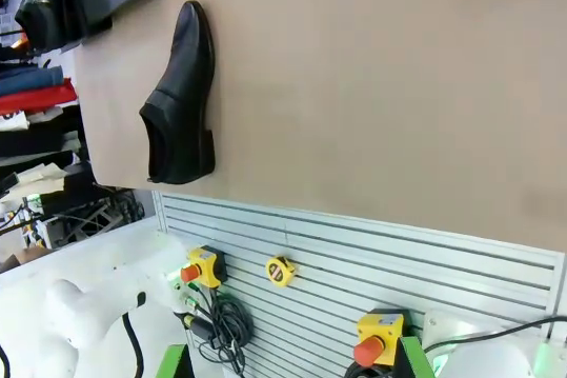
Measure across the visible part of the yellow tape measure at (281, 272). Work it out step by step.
Real span: about 5.9 cm
Opposite edges: (269, 260), (290, 280)
Span in pixels = sqrt((290 - 269)^2 + (280 - 260)^2) = 29 px
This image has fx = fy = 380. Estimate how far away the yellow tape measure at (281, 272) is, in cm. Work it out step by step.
Distance from the camera = focal length * real span / span in pixels = 380 * 5.9 / 29 = 77.3 cm
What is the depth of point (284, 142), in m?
0.470
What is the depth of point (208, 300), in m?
0.972
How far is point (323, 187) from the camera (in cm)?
45.4
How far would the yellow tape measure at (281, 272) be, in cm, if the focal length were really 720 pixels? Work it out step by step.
Distance from the camera = focal length * real span / span in pixels = 720 * 5.9 / 29 = 146.5 cm
